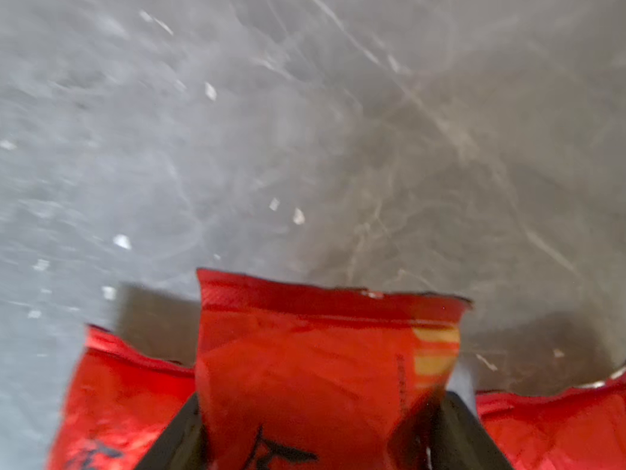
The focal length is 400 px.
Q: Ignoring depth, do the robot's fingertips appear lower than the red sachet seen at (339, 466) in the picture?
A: No.
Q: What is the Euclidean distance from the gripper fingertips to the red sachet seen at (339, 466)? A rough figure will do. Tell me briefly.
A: Around 2 centimetres, I'd say.
